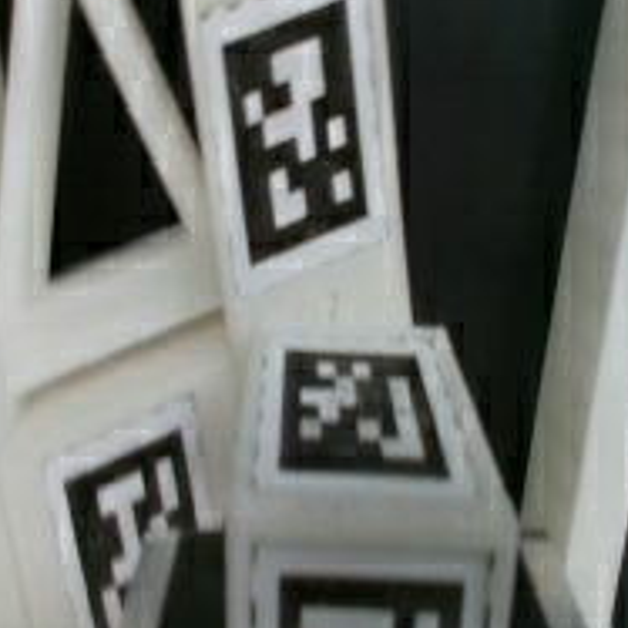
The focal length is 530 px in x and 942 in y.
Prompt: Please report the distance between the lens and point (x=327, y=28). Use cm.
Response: 10.4cm

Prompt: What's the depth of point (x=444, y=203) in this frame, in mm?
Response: 188mm

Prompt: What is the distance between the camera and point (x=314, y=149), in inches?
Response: 4.2in

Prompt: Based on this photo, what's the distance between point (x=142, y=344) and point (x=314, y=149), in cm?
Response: 4.5cm

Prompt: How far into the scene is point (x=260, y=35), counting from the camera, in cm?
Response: 10.3cm

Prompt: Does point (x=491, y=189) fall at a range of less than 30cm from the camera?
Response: yes

